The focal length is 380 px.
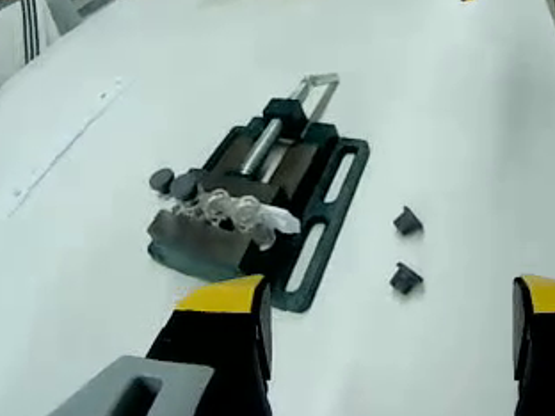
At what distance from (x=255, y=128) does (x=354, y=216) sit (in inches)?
4.66

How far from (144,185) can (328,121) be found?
0.616 feet

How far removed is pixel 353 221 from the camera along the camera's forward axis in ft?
0.846

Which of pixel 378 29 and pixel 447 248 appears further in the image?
pixel 378 29

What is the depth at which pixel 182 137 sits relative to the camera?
0.384 meters

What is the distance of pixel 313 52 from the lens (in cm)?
43.3

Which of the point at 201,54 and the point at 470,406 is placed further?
the point at 201,54

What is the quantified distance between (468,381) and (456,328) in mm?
34

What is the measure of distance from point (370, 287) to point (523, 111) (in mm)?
212

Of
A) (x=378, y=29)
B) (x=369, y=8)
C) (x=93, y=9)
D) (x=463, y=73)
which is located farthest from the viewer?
(x=93, y=9)

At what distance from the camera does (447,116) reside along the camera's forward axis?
29.6cm

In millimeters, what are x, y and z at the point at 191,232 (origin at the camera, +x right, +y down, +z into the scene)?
(-54, 17, 232)

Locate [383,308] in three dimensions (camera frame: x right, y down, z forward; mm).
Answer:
(59, 61, 212)

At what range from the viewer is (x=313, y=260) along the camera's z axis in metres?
0.241

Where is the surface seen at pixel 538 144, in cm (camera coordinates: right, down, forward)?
(20.5, -4.3, 24.4)

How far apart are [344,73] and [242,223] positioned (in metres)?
0.242

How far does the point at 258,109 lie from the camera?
0.381 m

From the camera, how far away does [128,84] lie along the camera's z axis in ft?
1.707

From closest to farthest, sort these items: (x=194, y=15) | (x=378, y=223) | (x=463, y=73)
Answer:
(x=378, y=223) < (x=463, y=73) < (x=194, y=15)

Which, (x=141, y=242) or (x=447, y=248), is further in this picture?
(x=141, y=242)

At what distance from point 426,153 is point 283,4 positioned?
443 mm

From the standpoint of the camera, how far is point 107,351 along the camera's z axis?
0.802 feet

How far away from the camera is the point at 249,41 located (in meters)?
0.504
